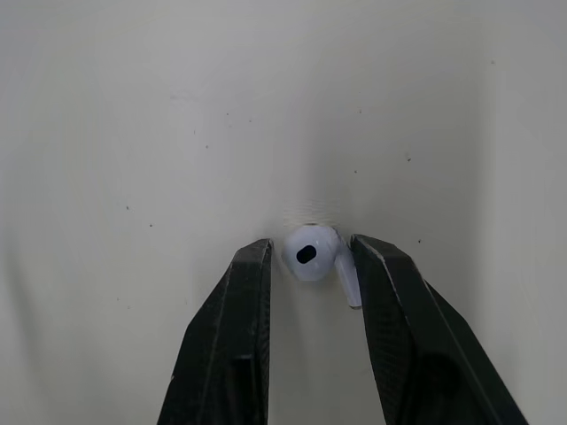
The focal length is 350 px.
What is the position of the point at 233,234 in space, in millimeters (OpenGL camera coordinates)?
(-15, -6, -104)

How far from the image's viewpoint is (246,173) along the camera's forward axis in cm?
10.0

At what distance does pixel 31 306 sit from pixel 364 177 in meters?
0.12

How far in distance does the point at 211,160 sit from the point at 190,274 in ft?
0.12

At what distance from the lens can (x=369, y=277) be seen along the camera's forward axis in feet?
0.27

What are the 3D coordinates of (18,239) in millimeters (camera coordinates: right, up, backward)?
(-86, -9, -110)

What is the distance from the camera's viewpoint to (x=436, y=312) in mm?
65

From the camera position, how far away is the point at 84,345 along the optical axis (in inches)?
4.56

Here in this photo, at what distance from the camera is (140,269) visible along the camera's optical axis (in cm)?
10.8

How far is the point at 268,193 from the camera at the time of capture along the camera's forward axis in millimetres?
101

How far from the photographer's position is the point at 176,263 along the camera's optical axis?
107 millimetres

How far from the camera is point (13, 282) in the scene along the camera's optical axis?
0.372 feet

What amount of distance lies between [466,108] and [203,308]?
3.42 inches

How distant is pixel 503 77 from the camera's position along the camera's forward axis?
0.09 m

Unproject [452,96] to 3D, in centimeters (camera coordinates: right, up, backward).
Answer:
(4.7, 3.2, -9.4)

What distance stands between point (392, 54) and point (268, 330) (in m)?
0.08

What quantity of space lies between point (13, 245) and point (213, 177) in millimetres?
73

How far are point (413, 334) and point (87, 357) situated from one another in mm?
110
